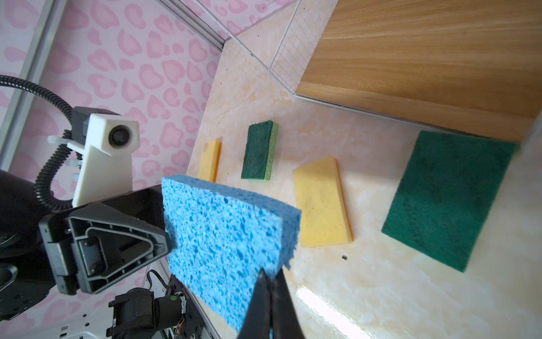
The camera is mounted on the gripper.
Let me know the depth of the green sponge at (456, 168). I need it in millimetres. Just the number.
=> 182
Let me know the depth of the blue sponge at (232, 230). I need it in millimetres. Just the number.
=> 99
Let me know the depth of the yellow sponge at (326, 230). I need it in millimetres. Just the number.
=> 255
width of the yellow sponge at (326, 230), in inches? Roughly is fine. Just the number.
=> 3
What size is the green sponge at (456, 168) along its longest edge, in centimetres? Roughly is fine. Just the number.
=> 11
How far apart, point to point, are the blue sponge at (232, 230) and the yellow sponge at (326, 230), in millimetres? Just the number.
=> 189
